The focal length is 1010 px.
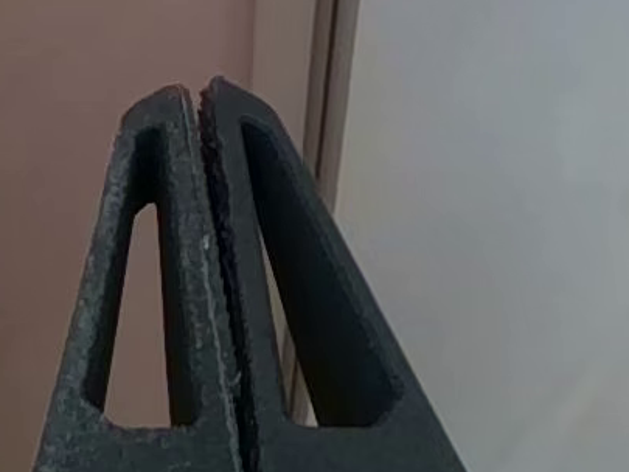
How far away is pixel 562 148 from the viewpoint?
0.630 metres

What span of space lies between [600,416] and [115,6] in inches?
18.48

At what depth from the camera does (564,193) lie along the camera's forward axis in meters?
0.653

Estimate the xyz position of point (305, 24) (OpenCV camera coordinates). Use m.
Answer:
(-0.007, -0.117, 0.560)

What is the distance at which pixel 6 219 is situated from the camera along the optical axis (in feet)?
2.074

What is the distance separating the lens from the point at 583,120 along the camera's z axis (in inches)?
24.38

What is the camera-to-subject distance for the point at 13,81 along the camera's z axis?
572 mm

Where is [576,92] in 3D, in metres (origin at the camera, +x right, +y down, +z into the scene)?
(0.144, -0.082, 0.606)

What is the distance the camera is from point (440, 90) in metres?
0.589

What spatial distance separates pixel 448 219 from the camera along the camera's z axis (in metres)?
0.650

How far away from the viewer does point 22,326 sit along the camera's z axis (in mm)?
691

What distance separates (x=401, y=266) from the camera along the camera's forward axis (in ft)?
2.193

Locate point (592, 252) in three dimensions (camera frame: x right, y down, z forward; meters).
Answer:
(0.170, 0.009, 0.688)
